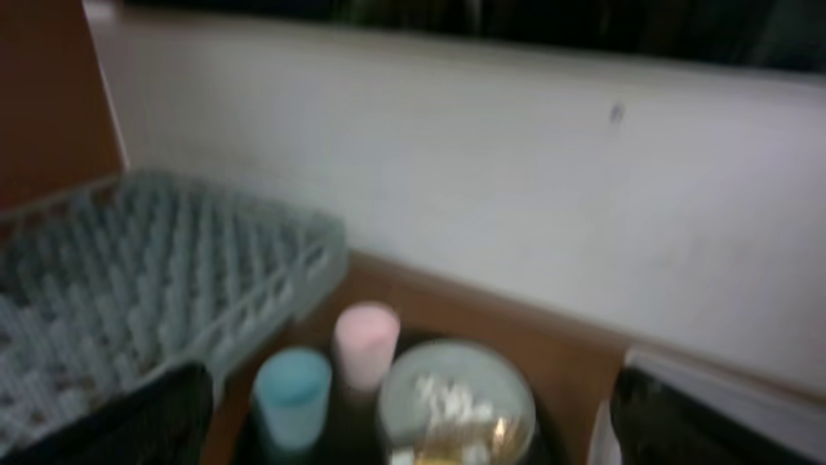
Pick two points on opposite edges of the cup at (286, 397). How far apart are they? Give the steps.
Physical span ≈ 7.4 cm
Opposite edges: (253, 393), (326, 403)
Span in the image = √((326 − 253)² + (403 − 393)²) = 74 px
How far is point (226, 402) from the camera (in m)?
0.511
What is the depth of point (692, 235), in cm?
57.4
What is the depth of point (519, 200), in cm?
65.4
